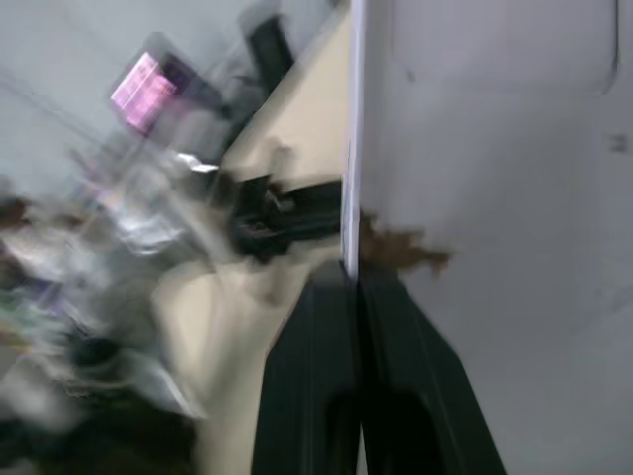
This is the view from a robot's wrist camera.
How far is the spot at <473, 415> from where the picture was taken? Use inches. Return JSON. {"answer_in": 2.3}
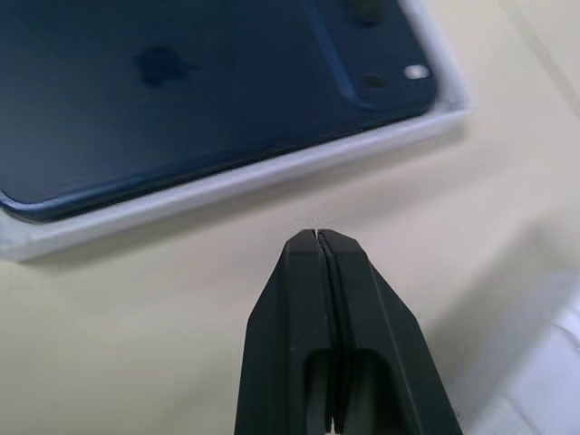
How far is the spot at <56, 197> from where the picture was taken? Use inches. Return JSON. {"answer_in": 4.4}
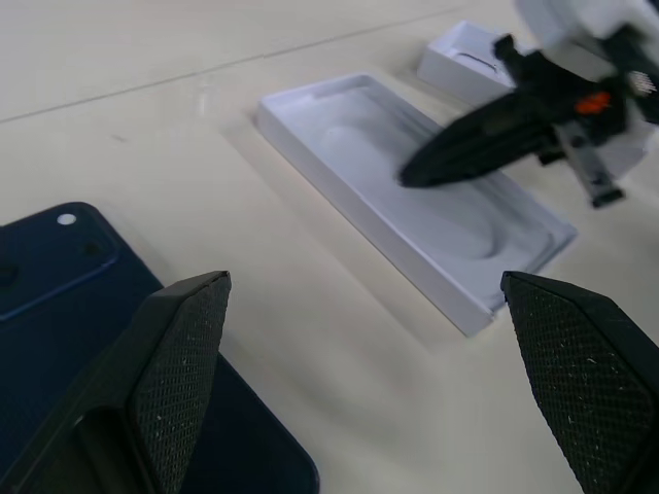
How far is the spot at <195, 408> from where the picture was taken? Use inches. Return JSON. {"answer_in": 3.0}
